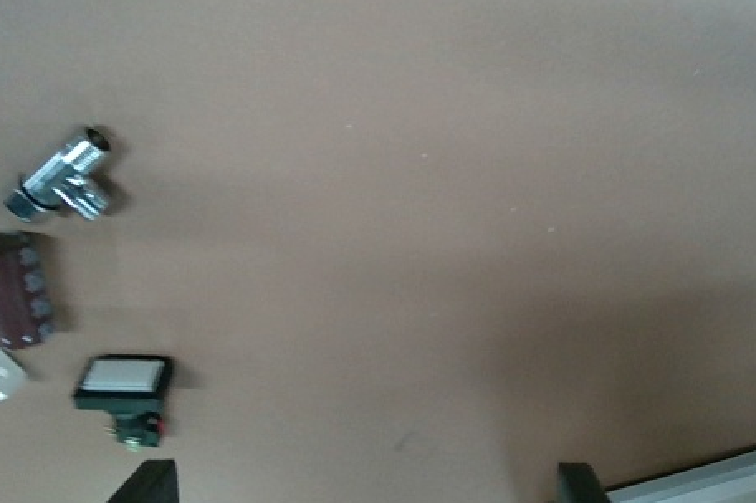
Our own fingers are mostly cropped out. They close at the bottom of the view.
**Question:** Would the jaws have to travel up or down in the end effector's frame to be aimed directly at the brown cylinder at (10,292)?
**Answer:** up

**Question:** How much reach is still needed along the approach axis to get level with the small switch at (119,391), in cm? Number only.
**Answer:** 20.2

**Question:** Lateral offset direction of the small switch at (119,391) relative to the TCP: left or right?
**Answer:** left

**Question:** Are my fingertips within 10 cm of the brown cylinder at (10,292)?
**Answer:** No.

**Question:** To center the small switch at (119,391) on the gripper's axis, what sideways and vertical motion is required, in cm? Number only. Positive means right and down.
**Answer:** -15.6, 3.4

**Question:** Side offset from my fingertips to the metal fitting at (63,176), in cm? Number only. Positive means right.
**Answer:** -16.3

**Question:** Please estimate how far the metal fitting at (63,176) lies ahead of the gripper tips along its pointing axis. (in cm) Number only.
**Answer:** 16.5

